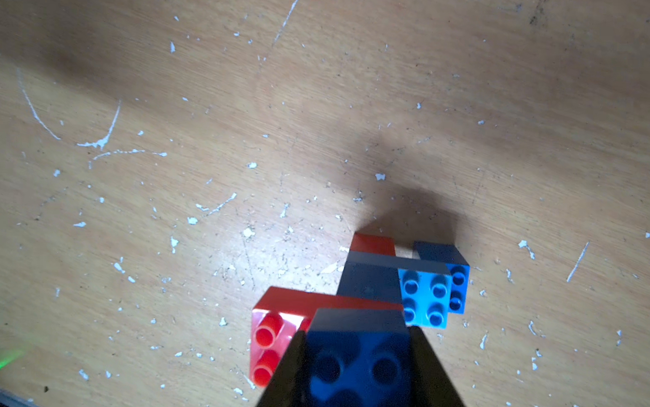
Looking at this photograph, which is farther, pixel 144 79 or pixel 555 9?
pixel 144 79

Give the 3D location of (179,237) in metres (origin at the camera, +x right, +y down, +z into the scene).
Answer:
(-0.123, 0.026, 0.255)

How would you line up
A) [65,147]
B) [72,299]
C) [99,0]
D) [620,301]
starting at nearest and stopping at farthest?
[620,301] → [99,0] → [65,147] → [72,299]

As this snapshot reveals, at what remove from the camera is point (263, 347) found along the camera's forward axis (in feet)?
0.388

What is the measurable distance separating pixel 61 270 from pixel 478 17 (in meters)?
0.400

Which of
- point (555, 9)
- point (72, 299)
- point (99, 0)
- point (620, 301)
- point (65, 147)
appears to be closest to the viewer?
point (555, 9)

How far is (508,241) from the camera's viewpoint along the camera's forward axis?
0.207 metres

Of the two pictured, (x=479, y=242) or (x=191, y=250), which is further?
(x=191, y=250)

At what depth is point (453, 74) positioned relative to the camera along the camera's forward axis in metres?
0.194

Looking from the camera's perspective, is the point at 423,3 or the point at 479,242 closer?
the point at 423,3

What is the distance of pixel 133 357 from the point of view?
28.4cm

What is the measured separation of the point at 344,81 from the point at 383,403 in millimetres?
191

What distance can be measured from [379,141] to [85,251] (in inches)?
10.78

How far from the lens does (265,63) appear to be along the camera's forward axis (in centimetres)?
21.7

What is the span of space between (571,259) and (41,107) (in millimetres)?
445

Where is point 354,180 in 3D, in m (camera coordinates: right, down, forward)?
(0.024, -0.017, 0.220)

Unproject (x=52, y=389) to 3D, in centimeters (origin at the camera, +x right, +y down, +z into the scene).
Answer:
(-25.8, 16.4, 30.6)

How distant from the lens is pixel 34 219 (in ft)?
0.908

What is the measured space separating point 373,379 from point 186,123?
0.230 meters

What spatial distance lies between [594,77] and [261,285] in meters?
0.290

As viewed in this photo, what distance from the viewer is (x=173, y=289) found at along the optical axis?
26.4 cm

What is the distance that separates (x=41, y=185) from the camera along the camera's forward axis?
270mm

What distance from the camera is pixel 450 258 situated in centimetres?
18.8
